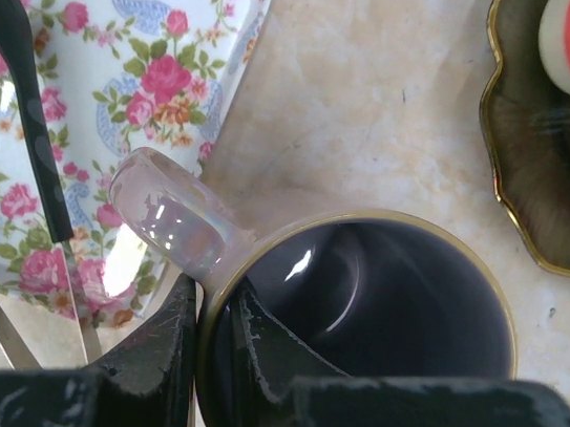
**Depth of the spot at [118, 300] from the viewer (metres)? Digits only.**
0.241

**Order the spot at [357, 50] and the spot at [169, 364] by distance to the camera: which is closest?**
spot at [169, 364]

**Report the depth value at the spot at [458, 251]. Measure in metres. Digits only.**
0.137

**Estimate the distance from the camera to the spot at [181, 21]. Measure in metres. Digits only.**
0.240

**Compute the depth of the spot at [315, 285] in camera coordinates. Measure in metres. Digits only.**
0.205

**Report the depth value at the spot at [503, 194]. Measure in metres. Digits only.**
0.237

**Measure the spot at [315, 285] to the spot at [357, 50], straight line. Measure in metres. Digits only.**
0.139

